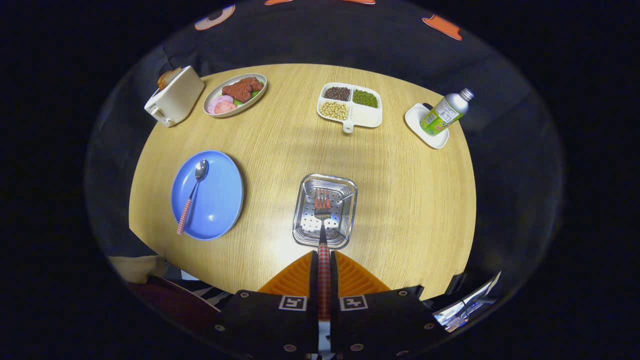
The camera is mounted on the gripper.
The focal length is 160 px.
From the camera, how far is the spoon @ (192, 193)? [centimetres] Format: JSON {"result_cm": 27.2}
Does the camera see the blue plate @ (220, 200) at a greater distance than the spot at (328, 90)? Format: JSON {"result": false}
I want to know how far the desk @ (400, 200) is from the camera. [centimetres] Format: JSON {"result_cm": 30.3}
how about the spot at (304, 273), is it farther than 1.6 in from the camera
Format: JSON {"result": true}
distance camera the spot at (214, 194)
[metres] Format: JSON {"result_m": 0.285}
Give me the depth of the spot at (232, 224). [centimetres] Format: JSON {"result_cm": 25.4}
